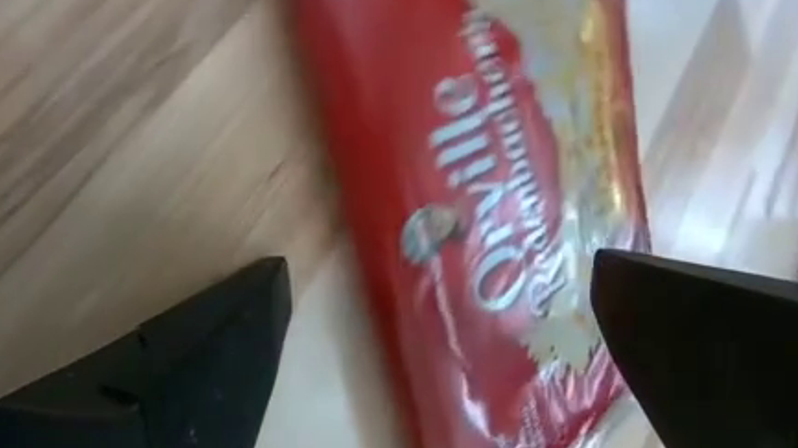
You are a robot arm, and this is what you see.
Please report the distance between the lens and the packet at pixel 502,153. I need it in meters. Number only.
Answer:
0.125
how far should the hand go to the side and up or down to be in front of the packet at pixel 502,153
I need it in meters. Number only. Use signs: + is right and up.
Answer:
[+0.016, +0.017]
